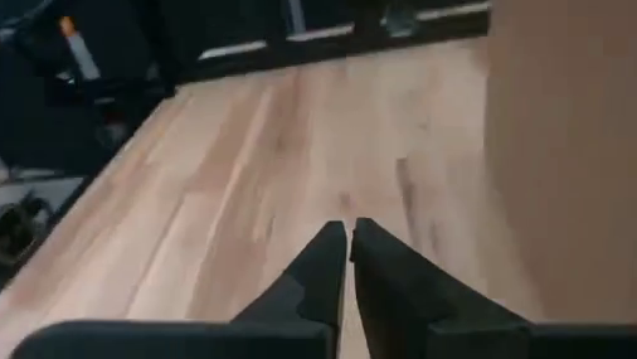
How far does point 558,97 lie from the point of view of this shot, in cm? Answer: It's roughly 21.8 centimetres from the lens.
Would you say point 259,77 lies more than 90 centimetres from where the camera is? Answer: no
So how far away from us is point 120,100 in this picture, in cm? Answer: Depth: 76.1 centimetres.
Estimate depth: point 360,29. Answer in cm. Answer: I'd estimate 69.5 centimetres.
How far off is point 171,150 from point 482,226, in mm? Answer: That's roughly 389 millimetres.
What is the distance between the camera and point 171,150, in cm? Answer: 53.3 centimetres from the camera.
